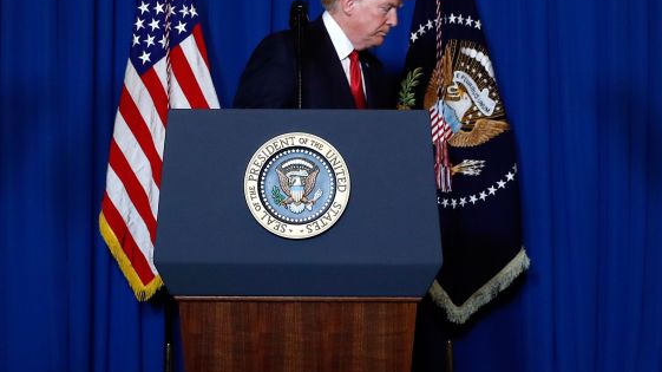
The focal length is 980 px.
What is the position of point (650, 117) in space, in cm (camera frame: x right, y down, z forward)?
(128, -27, 402)

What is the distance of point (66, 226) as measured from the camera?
379cm

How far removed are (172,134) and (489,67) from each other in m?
2.16

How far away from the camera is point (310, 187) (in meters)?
1.85

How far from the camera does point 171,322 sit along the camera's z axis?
365 centimetres

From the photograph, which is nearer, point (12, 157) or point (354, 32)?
point (354, 32)

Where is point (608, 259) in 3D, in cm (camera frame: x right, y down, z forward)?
(110, 29, 398)

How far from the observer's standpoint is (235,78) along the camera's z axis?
12.9 ft

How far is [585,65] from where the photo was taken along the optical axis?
4012 millimetres

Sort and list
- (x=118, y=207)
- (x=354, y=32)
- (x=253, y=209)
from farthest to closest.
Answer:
(x=118, y=207)
(x=354, y=32)
(x=253, y=209)

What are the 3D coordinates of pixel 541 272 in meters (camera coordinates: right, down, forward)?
(0.84, 0.35, 3.96)

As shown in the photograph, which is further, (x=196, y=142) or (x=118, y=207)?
(x=118, y=207)

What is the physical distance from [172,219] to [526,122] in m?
2.44

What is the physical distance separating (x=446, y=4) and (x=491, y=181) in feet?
2.28

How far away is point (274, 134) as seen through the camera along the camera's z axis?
186cm

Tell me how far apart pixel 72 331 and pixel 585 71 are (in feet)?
7.49

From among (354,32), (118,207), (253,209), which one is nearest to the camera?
(253,209)

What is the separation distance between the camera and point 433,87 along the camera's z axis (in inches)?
146

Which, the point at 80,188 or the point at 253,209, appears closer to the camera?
the point at 253,209

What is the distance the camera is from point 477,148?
373 centimetres

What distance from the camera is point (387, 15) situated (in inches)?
104

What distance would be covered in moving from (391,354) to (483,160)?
6.36ft

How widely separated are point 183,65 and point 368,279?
202 cm
